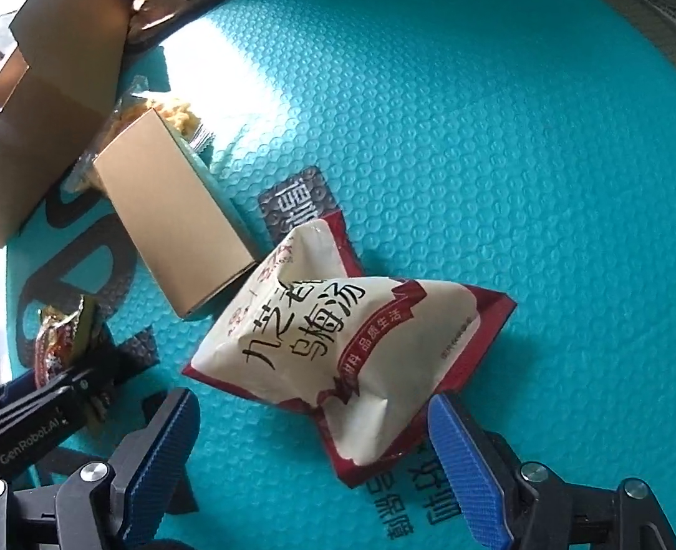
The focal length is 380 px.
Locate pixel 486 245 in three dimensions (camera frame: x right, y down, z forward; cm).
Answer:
(6.6, -1.3, 16.1)

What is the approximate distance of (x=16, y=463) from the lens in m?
0.091

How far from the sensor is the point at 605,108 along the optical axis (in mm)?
154

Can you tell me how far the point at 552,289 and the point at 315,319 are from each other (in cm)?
10.2

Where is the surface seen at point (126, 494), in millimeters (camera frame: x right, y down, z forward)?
(-43, 45, 61)

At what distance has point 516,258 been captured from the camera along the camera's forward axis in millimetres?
155

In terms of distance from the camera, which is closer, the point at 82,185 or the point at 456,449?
the point at 456,449

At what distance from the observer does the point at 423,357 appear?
4.99 inches

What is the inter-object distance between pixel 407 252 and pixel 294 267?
5.9 centimetres

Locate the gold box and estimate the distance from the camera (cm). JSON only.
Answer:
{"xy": [172, 215], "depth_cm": 15.8}

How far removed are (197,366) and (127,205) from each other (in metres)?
0.086

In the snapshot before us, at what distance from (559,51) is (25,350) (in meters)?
0.443

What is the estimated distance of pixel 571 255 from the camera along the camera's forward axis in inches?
5.80

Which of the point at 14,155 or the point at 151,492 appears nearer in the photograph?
the point at 151,492

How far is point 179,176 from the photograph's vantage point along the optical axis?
16.0 centimetres

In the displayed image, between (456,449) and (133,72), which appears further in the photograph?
(133,72)

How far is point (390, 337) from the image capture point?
0.125m

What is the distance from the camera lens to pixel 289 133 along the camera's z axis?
0.209 m
